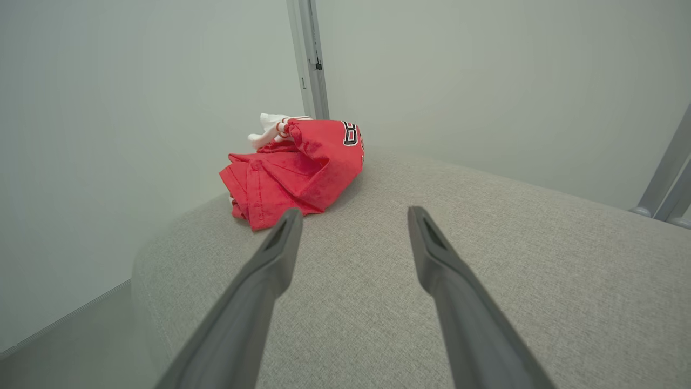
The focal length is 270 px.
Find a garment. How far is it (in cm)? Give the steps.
Location: (296, 174)
Edge pixels: (227, 187), (363, 149)
Size in pixels = sqrt((363 - 227)^2 + (187 - 149)^2) = 141 px
Real size ≈ 20.4 cm
Depth = focal length * real size / size in pixels = 270 * 20.4 / 141 = 39.1 cm
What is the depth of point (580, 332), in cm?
19.8
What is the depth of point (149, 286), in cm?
33.3
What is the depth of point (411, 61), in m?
0.746
